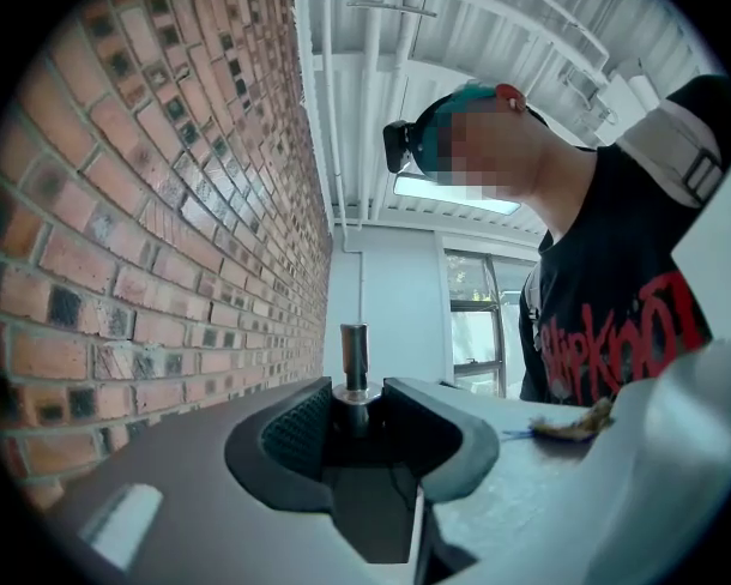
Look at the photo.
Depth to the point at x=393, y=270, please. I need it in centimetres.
202.6 cm.
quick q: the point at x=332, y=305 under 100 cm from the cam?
No.
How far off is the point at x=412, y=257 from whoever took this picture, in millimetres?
2074 mm.
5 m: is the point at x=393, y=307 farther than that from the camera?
No.
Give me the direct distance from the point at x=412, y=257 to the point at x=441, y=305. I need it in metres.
0.656 m.
